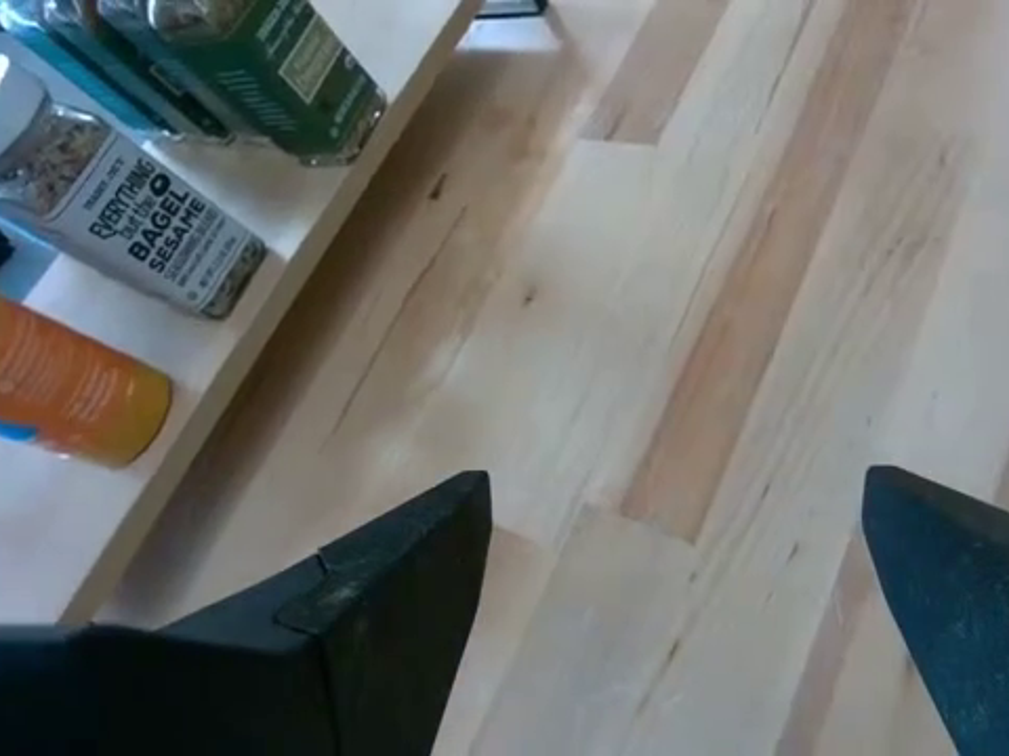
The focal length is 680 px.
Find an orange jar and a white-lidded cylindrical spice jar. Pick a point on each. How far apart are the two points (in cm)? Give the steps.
Orange jar: pixel (30, 381), depth: about 23.9 cm
White-lidded cylindrical spice jar: pixel (30, 154), depth: about 22.9 cm
Offset across the image: about 7.8 cm
Depth offset = 23.9 - 22.9 = 1.0 cm
Distance = sqrt(offset across the image^2 + depth offset^2) = sqrt(7.8^2 + 1.0^2) = 7.9 cm
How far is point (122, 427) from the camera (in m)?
0.268
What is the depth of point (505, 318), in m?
0.294
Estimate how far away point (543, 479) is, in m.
0.252
